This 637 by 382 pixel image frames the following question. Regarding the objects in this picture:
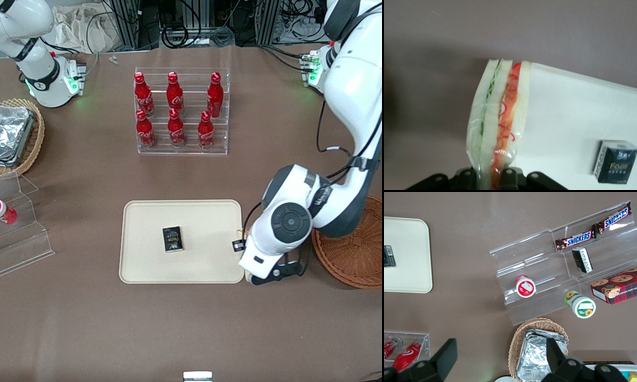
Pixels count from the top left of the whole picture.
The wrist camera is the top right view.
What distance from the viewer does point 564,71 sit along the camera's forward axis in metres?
0.26

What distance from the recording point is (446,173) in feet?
0.98

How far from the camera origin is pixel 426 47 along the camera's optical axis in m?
0.24

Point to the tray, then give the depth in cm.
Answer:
(574,117), 27.6 cm

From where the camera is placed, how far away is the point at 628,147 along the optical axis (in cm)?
27.8

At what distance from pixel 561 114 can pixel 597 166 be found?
129 mm

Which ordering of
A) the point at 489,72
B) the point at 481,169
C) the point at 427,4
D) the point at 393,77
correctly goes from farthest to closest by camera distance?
the point at 393,77 > the point at 427,4 > the point at 489,72 > the point at 481,169

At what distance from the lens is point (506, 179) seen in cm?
10.7

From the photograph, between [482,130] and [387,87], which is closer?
[482,130]

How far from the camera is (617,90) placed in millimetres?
267

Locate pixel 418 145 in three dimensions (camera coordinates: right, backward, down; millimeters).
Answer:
(-162, -281, 88)

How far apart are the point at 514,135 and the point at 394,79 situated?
228 mm

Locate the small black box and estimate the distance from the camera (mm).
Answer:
[616, 161], 277 mm

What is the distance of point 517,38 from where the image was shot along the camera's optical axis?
0.24 meters

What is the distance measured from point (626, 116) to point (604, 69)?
99 mm

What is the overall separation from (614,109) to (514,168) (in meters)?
0.23

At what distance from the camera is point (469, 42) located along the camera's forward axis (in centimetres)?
24.3

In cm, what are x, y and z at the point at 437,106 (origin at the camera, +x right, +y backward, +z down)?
(-12.1, -26.5, 1.8)

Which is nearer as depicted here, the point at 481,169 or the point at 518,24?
the point at 481,169
